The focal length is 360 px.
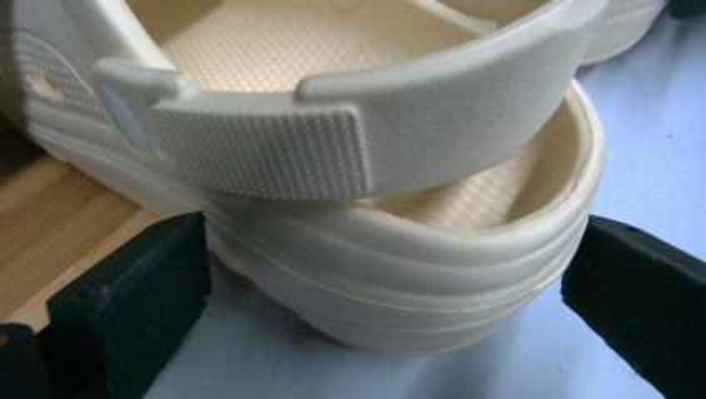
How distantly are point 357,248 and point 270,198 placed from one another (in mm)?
20

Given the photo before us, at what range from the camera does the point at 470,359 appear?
0.113 metres

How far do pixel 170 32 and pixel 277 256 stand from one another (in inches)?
5.52

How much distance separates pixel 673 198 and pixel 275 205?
0.170 meters

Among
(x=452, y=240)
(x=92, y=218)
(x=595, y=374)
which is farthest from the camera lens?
(x=92, y=218)

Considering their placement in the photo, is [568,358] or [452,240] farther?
[568,358]

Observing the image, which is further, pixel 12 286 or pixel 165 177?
pixel 12 286

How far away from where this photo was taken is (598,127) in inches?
3.34

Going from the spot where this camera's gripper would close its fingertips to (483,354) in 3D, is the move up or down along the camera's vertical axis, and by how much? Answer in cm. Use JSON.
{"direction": "down", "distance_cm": 4.1}

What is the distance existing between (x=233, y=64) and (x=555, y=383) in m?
0.172

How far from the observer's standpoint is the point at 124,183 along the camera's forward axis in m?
0.108

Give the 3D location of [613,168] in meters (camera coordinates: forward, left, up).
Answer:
(0.159, -0.115, 0.014)

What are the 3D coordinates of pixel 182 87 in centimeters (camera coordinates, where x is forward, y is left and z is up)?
(6.1, 2.9, 1.9)

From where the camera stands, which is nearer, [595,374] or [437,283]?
[437,283]

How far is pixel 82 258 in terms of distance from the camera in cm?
12.5

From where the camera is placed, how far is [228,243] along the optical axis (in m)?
0.087

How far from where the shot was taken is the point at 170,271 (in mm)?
70

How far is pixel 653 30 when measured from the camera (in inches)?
8.48

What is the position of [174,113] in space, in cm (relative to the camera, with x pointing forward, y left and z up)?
(6.1, 3.1, 1.5)

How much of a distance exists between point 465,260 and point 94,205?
0.140 m

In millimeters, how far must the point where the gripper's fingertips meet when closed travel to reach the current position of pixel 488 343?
51

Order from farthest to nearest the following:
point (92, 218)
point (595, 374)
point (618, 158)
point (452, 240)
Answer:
point (618, 158), point (92, 218), point (595, 374), point (452, 240)

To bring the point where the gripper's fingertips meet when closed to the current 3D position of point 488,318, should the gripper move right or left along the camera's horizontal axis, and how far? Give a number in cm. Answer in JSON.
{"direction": "right", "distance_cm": 1.9}

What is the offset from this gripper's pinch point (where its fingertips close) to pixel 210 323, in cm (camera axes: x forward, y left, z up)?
(0.6, 5.7, -3.4)

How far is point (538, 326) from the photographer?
0.122 meters

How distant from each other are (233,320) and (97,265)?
0.210 feet

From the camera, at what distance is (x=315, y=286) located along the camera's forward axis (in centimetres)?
7.7
